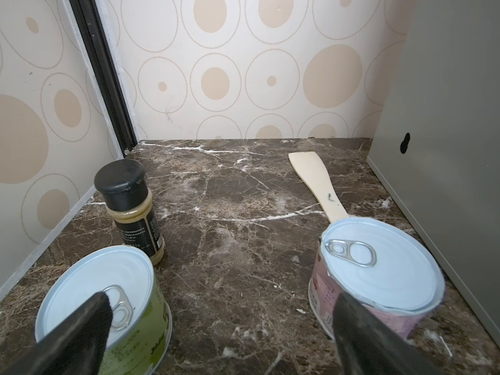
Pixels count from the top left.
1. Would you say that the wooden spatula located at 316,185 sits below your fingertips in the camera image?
No.
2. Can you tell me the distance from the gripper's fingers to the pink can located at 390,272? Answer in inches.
5.1 in.
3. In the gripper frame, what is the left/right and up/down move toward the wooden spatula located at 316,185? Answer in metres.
Right: 0.141 m / down: 0.066 m.
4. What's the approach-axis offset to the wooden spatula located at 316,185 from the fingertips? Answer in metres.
0.221 m.
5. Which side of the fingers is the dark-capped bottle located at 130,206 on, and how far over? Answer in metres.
Left: 0.076 m.
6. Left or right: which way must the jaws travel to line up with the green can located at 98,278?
Left.
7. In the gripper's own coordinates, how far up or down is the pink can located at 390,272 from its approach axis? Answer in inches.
Down: 1.4 in.
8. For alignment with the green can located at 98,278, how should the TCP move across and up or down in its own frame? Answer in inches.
Left: 3.5 in / down: 1.9 in.
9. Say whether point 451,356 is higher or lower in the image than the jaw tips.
Lower.
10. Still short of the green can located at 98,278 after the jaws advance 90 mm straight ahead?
No.
